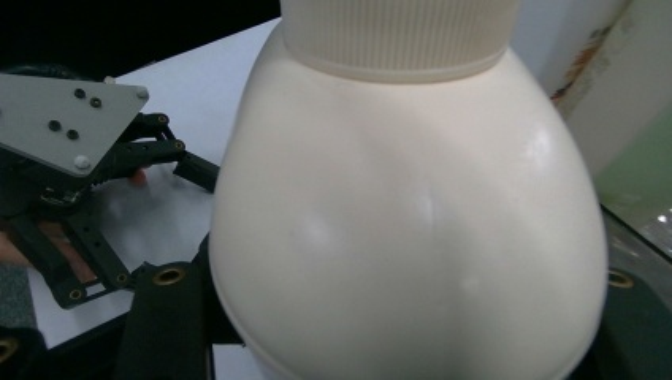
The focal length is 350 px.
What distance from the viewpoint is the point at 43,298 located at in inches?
9.25

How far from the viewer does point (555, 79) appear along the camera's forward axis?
19.7 cm

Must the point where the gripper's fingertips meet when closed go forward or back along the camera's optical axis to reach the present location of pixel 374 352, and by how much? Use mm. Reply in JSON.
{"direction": "back", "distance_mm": 56}

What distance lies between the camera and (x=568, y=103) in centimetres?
19.4

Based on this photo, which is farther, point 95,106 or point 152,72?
point 152,72

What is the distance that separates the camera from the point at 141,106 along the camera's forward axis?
18.3 cm

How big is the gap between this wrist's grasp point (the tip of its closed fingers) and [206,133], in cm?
24.7

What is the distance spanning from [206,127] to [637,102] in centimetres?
30.5

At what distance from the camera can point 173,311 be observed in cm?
6.7

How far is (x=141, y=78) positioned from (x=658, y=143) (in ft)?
1.36

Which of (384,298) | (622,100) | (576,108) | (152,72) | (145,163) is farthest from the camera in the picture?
(152,72)

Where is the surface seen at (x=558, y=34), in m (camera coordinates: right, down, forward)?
(0.119, -0.083, 0.182)

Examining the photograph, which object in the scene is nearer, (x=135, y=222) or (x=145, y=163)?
(x=145, y=163)

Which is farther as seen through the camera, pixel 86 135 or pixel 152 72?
pixel 152 72

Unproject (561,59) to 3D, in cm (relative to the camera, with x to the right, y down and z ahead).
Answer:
(12.5, -7.2, 18.8)

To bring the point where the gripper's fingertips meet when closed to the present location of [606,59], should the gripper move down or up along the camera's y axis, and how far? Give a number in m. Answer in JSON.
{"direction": "up", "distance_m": 0.071}

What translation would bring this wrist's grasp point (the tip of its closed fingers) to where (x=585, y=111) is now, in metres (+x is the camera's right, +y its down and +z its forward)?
(0.121, -0.047, 0.066)

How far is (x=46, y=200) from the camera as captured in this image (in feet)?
0.59

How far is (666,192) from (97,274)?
0.30 m

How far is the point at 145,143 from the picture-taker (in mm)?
233

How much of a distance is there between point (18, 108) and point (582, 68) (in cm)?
27.7

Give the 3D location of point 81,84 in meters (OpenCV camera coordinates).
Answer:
(-0.123, -0.051, 0.165)

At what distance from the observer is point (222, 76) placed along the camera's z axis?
0.36 metres

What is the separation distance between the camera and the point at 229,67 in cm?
36.7

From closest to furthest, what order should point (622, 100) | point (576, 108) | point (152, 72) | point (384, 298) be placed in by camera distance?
1. point (384, 298)
2. point (622, 100)
3. point (576, 108)
4. point (152, 72)

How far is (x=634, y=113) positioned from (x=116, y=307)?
0.31 meters

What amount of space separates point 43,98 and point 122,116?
31mm
